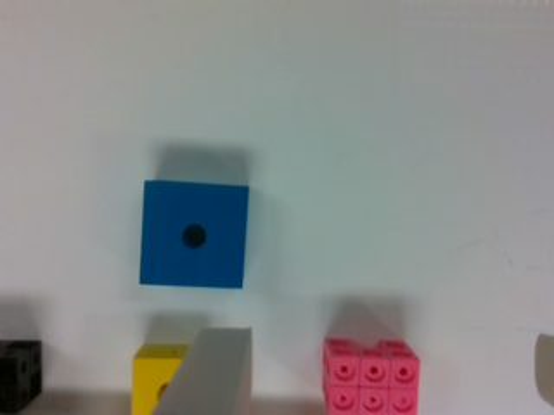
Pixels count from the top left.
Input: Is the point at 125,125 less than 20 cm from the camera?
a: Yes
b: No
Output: b: No
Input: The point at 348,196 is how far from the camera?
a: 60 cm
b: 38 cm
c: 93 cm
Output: b: 38 cm
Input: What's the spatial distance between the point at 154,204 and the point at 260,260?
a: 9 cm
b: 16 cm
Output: a: 9 cm
